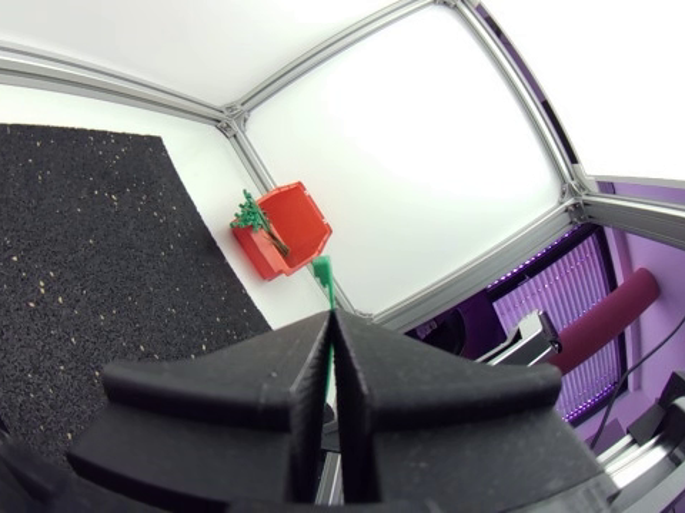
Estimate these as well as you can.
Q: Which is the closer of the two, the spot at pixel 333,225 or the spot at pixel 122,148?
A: It looks like the spot at pixel 122,148 is nearer.
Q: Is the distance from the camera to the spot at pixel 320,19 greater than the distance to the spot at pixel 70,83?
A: Yes.
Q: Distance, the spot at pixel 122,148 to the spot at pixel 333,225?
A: The distance is about 58.8 cm.
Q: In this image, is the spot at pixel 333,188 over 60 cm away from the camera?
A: Yes.
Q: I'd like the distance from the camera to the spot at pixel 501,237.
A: It's 82.7 cm away.
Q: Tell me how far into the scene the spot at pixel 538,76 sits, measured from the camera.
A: Close to 61.7 cm.
